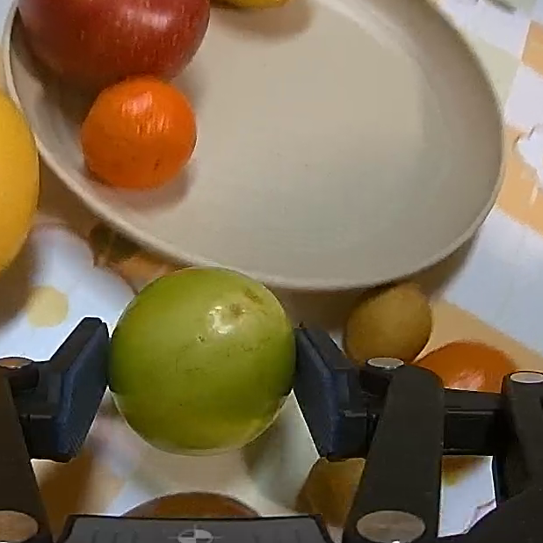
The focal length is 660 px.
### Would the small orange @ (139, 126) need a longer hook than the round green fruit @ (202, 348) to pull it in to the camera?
yes

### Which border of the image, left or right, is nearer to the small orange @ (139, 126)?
left

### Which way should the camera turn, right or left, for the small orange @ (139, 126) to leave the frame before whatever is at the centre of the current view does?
right

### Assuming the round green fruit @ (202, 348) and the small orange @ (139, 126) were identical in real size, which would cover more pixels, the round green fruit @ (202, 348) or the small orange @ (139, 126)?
the round green fruit

